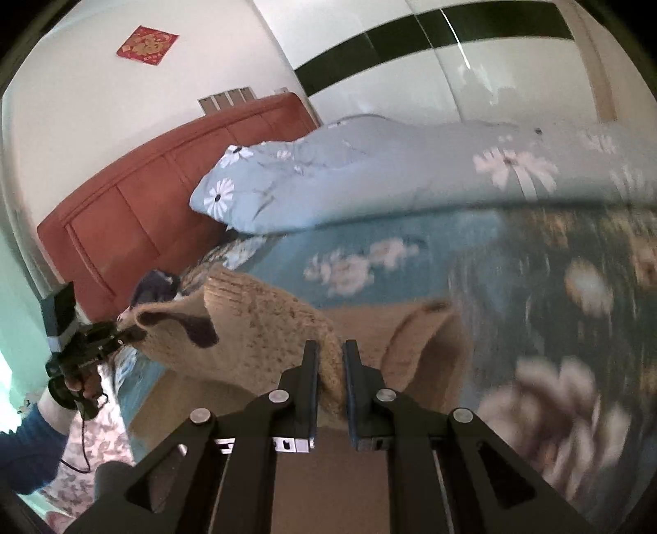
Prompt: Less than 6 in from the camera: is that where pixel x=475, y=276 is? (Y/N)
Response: N

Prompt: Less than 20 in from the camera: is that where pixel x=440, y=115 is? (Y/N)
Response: N

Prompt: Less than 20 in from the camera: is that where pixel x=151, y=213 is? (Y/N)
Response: N

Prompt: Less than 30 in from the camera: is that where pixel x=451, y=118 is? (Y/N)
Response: N

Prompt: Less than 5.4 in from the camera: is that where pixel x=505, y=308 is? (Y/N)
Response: N

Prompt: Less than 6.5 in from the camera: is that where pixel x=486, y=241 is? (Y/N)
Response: N

